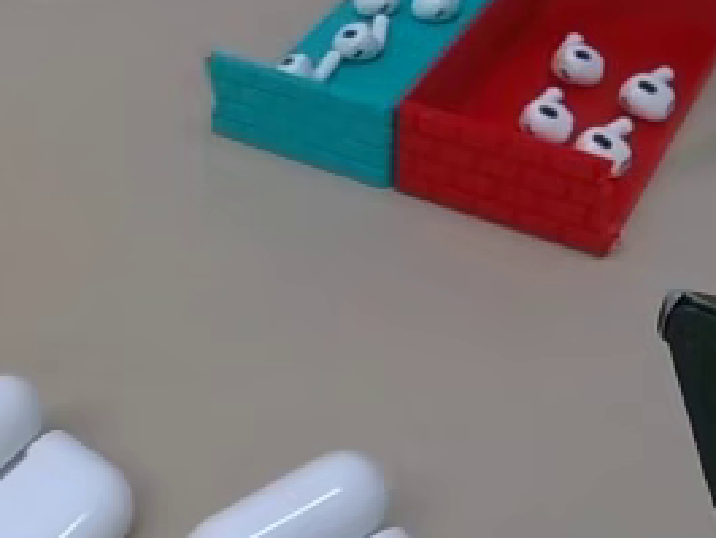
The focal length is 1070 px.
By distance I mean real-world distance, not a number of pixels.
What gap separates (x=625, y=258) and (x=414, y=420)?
0.085 m

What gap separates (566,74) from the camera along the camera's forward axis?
37.9cm

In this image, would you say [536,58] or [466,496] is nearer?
[466,496]

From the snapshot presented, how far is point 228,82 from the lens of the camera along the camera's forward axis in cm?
34.7

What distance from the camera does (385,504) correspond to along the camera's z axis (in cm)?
23.8

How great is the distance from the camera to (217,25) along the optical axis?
41.0 centimetres

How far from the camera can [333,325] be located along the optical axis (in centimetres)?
29.5

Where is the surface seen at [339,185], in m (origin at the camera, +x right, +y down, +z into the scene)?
(-0.007, -0.026, 0.341)

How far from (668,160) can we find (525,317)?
0.283 ft

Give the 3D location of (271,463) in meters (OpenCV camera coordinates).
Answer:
(-0.021, 0.048, 0.262)

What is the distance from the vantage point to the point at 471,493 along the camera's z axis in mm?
256

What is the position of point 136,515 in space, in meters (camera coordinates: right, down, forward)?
(-0.053, 0.059, 0.250)

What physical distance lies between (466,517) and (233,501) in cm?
5.4

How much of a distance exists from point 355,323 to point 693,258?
0.322 feet

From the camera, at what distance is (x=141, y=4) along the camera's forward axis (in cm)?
42.5

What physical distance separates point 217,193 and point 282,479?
0.126 meters

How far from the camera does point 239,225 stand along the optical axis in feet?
1.067

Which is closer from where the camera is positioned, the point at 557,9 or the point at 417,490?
the point at 417,490

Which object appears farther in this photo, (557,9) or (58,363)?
(557,9)

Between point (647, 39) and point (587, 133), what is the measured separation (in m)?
0.077

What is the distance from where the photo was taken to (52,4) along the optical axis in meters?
0.427
